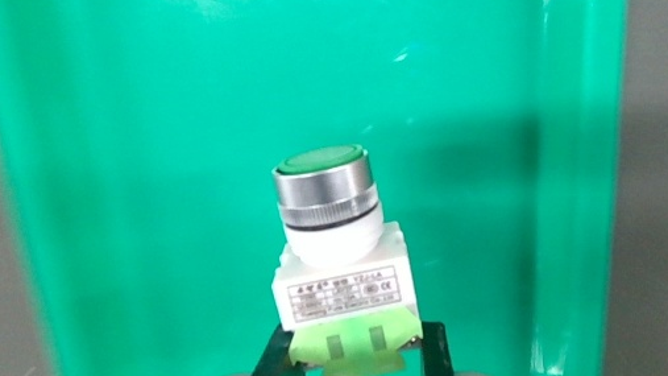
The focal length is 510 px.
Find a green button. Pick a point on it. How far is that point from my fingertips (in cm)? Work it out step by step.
Where the fingertips would meet: pixel (361, 374), depth ≈ 16.4 cm
Green button: pixel (324, 158), depth ≈ 14.4 cm
Forward = object depth - fingertip depth = 14.4 - 16.4 = -2.0 cm
Right of the fingertips ≈ -0.9 cm
Down from the fingertips ≈ -6.8 cm
Total distance = √(forward² + right² + down²) = √((-2.0)² + (-0.9)² + (-6.8)²) = 7.1 cm
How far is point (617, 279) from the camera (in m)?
0.249
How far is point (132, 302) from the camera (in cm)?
26.3
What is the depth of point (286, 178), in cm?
13.6
